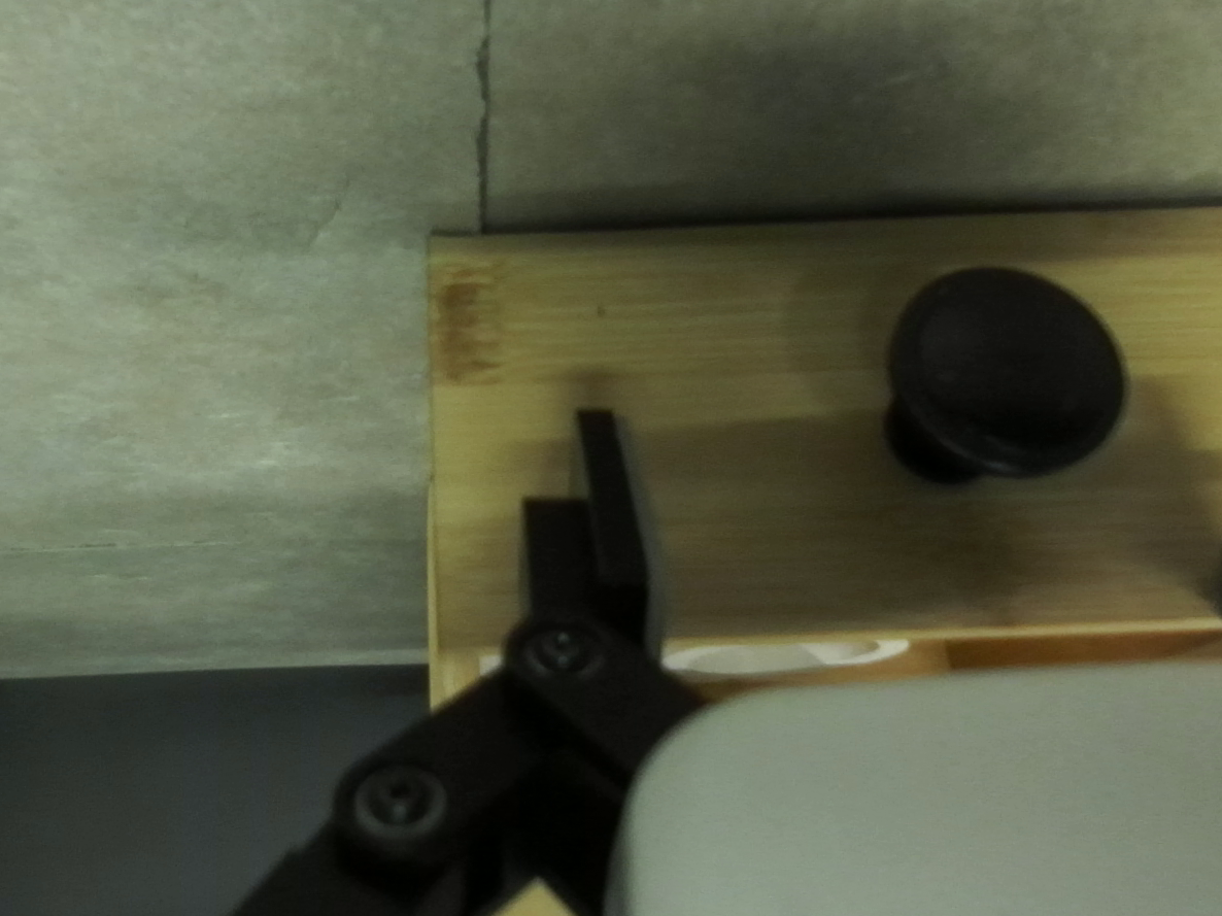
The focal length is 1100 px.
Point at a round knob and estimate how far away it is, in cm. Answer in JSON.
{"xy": [1008, 375], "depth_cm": 15.4}
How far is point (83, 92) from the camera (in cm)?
15.0
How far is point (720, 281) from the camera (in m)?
0.18
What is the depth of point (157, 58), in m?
0.14
